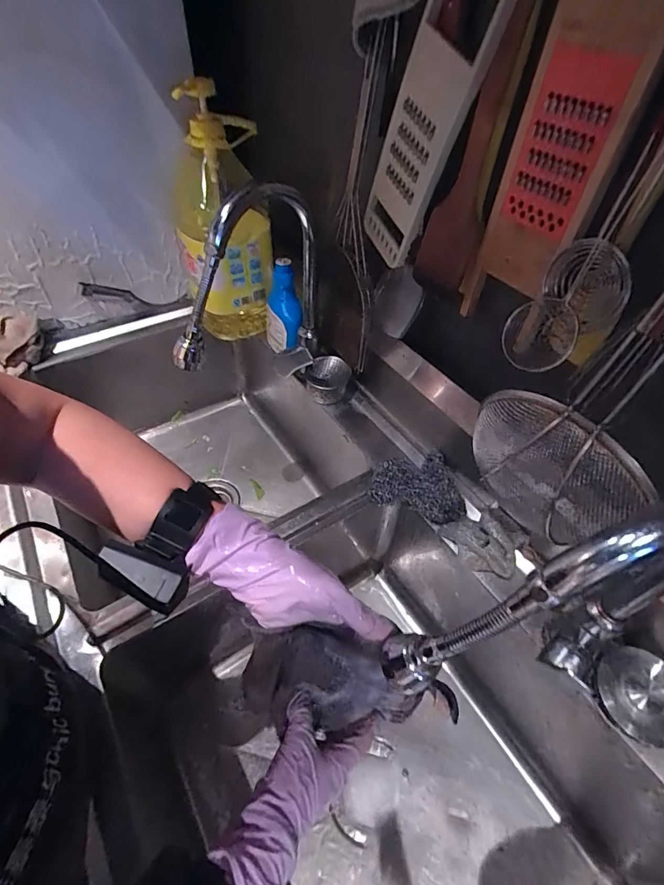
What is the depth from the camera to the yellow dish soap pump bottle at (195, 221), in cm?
70.5
